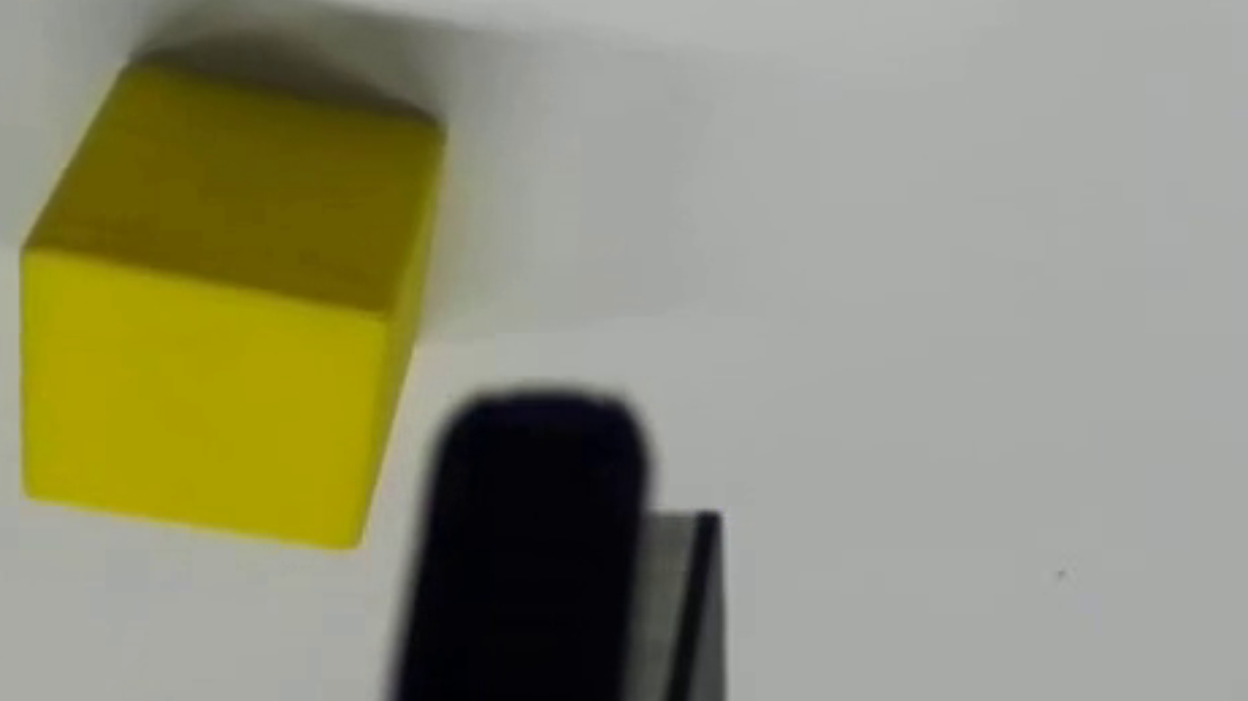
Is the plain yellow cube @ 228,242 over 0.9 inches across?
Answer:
Yes.
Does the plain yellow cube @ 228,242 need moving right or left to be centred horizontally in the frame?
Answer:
right
